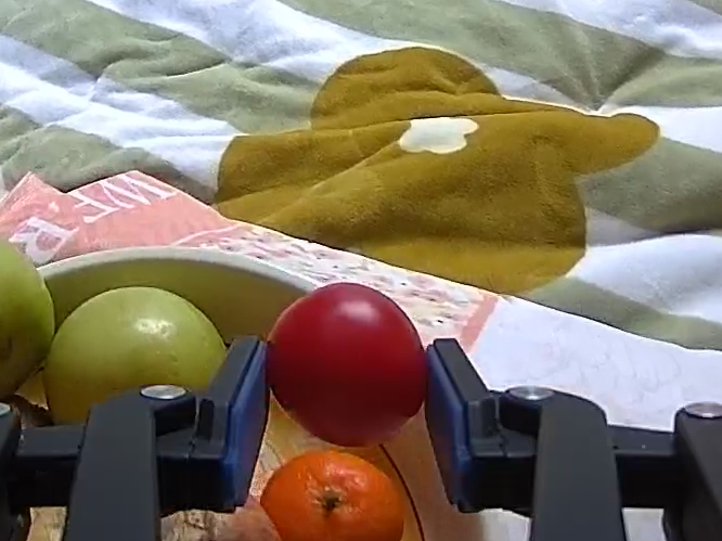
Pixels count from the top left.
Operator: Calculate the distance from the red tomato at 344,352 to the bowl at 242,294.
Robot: Around 11.2cm
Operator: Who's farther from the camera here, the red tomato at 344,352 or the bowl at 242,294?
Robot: The bowl
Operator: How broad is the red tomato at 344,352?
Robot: Around 3.0cm
